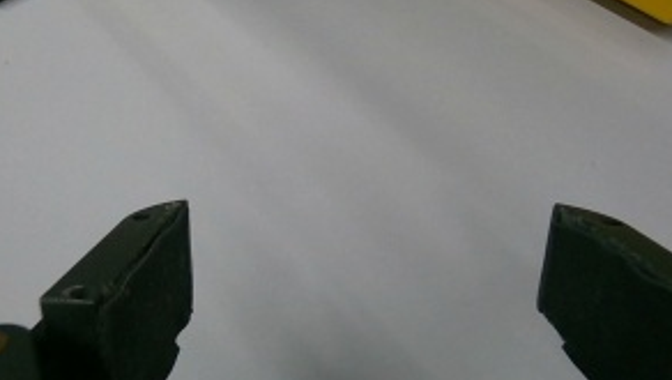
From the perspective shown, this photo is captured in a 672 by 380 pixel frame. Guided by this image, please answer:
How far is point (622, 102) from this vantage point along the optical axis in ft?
0.624

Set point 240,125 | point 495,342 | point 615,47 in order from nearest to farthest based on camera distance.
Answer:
point 495,342 → point 240,125 → point 615,47

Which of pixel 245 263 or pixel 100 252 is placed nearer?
pixel 100 252

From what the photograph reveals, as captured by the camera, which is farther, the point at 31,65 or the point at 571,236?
the point at 31,65

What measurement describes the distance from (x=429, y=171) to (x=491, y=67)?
0.058 m

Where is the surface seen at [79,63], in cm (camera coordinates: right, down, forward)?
(-10.3, -5.1, 19.7)

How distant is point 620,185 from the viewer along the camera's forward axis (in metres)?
0.170

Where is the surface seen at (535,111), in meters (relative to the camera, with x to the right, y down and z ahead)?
(0.073, -0.029, 0.187)

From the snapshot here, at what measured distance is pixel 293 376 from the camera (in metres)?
0.134

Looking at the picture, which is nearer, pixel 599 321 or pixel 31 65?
pixel 599 321

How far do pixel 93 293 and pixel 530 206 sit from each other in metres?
0.140

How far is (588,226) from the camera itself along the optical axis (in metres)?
0.086

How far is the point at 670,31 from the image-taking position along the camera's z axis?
0.698 feet

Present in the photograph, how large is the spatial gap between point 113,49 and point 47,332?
16.9 centimetres

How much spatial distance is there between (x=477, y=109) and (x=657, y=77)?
74 mm

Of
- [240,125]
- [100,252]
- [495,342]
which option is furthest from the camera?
[240,125]

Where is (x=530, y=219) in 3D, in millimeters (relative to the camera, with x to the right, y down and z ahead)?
(62, 10, 162)

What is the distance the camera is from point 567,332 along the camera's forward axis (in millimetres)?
91

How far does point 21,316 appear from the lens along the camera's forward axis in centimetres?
14.1

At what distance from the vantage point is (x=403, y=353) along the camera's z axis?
0.454ft

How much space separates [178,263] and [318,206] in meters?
0.082

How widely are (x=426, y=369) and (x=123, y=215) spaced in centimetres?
10.5

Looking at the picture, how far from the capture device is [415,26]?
8.31 inches
